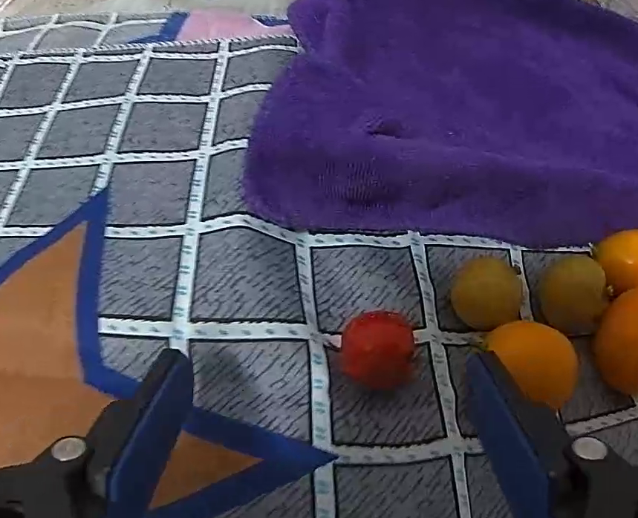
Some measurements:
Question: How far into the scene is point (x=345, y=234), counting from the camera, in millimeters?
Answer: 167

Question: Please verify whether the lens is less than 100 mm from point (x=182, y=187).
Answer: nope

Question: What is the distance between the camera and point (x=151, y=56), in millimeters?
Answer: 216

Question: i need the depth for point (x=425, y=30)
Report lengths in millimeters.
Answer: 249

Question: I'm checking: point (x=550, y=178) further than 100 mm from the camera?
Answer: yep

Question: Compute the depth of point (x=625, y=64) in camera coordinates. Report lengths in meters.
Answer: 0.280

